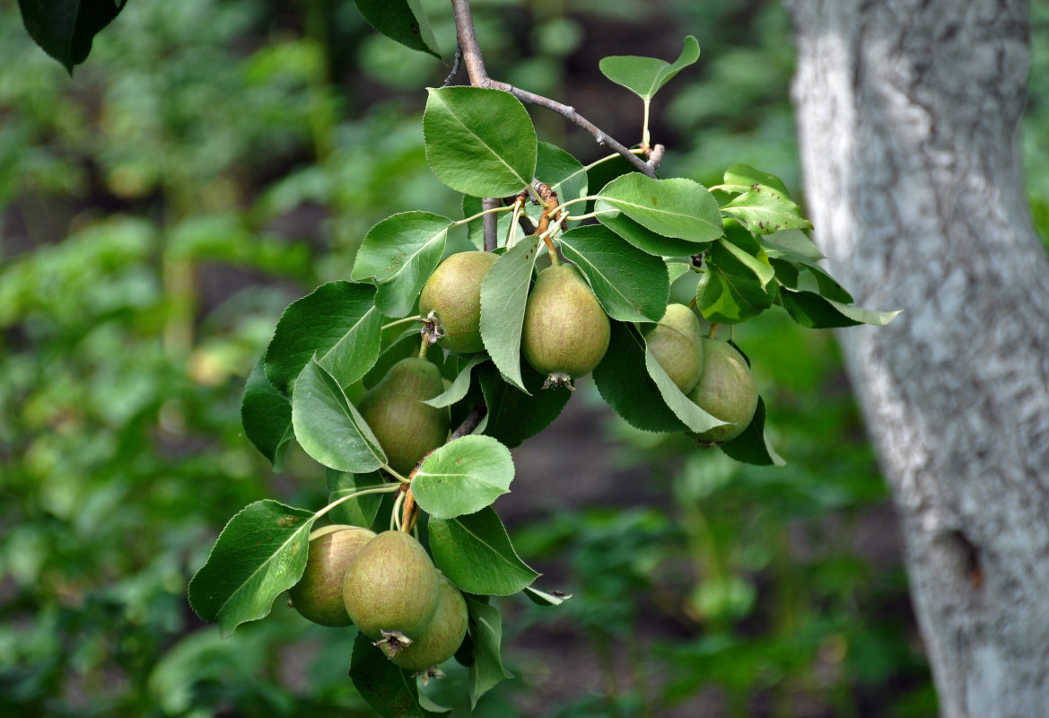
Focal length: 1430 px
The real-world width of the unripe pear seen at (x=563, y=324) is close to 3.8 cm.
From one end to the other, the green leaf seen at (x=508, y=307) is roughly 6.0 cm.
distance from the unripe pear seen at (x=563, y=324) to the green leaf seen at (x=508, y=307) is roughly 2.6 cm
